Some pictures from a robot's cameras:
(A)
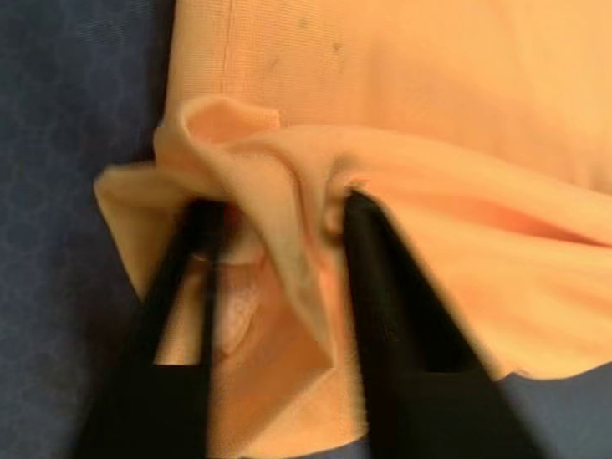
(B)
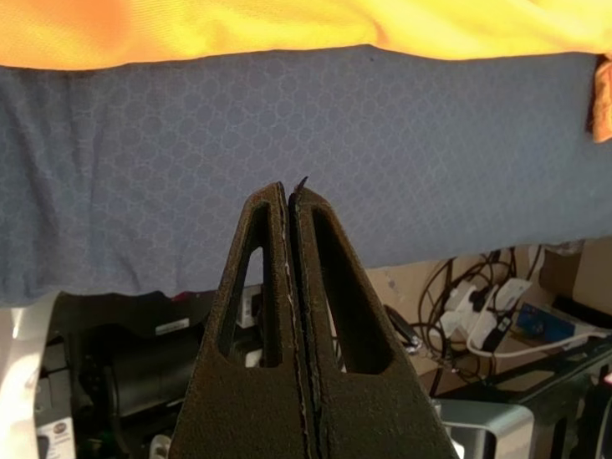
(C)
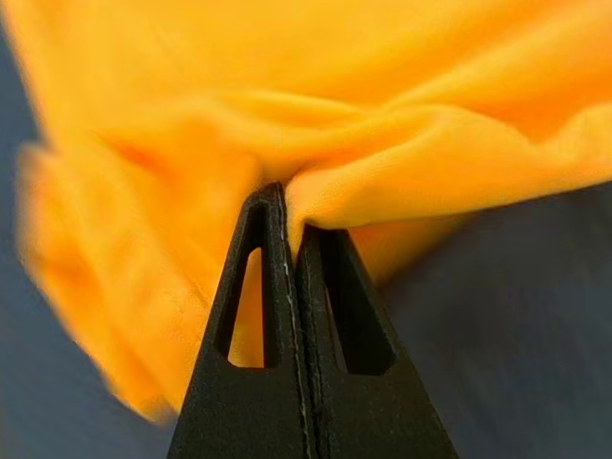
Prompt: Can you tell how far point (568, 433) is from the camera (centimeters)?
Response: 14.9

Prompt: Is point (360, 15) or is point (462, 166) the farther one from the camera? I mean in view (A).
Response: point (462, 166)

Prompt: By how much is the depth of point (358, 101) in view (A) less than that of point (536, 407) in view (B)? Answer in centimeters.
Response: 33.0

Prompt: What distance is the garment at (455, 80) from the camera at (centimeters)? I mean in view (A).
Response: 18.8

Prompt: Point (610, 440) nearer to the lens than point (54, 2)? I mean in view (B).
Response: No.

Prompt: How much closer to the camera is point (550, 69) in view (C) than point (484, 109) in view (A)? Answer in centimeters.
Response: 6.6

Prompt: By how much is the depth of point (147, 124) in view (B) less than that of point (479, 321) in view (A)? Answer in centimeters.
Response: 4.7

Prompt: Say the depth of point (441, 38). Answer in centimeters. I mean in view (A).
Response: 17.8

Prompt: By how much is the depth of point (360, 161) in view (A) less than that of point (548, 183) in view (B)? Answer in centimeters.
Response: 20.2

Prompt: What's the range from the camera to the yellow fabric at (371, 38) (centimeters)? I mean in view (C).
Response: 14.8

